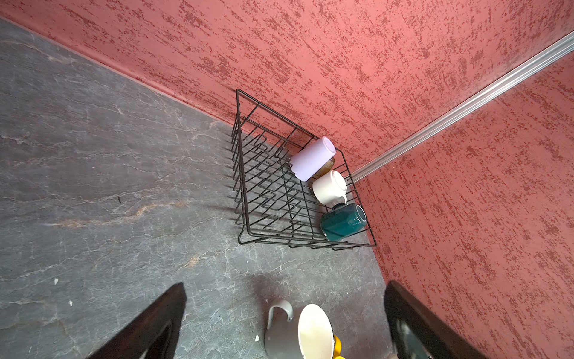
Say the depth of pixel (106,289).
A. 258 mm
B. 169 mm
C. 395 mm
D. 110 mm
A. 258 mm
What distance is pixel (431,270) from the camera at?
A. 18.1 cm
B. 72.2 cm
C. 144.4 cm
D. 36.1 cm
B. 72.2 cm
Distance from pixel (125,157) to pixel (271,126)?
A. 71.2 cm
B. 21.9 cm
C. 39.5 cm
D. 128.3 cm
C. 39.5 cm
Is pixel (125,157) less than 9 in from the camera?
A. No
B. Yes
A. No
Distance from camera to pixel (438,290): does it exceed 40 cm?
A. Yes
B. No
A. Yes
